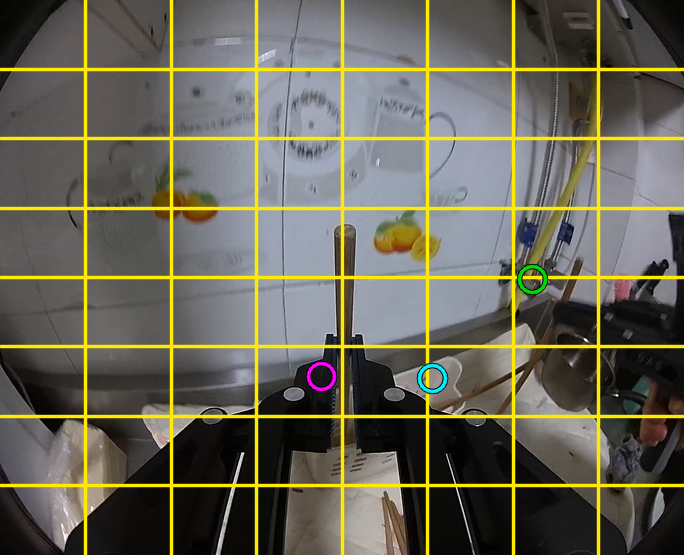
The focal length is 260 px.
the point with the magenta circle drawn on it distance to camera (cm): 9.1
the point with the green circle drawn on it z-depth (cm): 35.6
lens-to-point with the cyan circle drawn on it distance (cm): 30.2
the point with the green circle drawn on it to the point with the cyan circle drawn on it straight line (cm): 24.1
